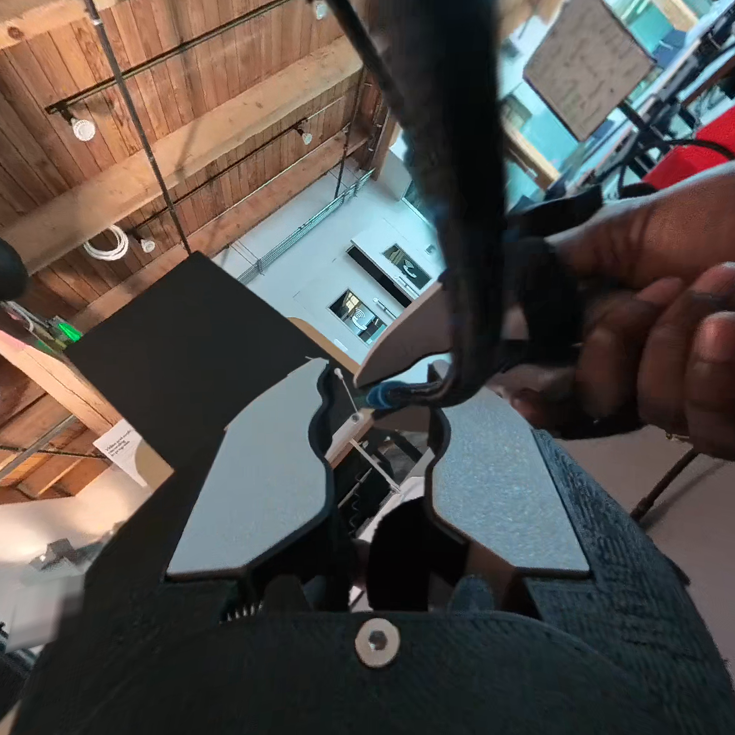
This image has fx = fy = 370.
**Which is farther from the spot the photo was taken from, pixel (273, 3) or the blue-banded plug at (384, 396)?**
pixel (273, 3)

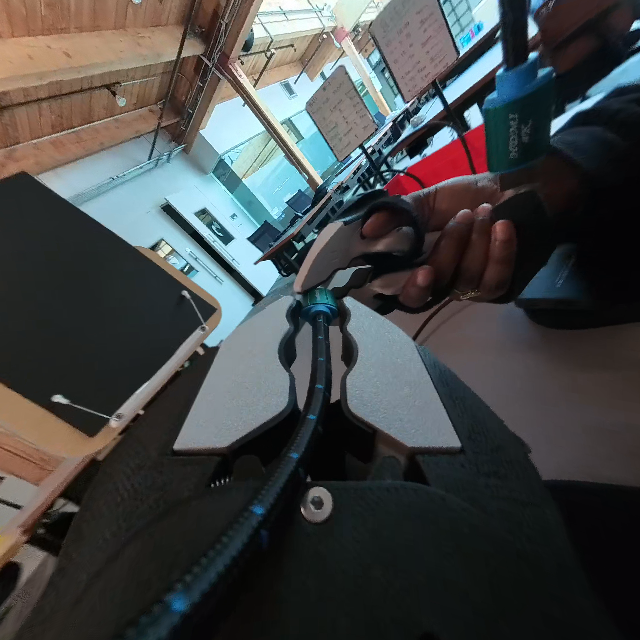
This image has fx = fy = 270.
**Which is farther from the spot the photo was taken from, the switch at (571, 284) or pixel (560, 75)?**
pixel (560, 75)

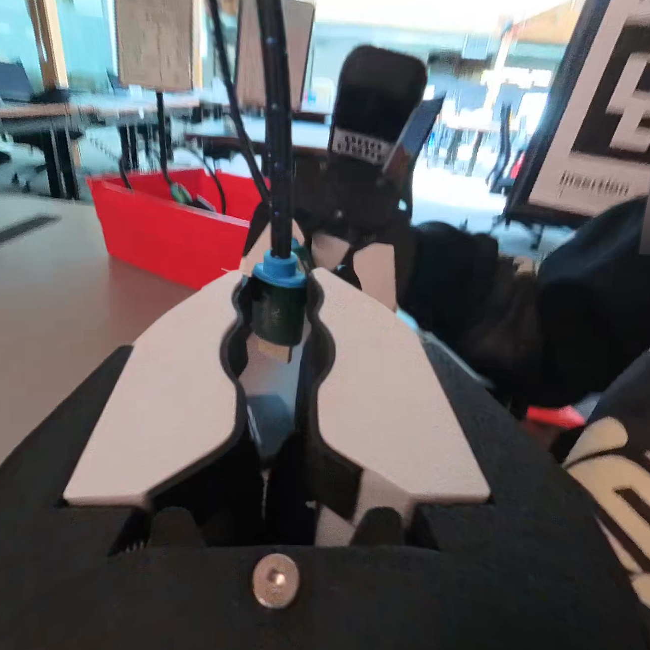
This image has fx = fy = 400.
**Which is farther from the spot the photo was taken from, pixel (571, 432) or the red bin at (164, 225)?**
the red bin at (164, 225)

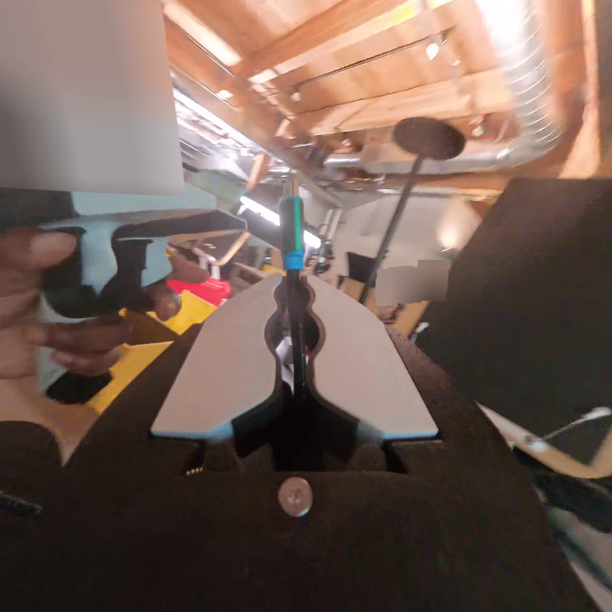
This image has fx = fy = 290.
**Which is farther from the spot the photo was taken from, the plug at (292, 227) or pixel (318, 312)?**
the plug at (292, 227)

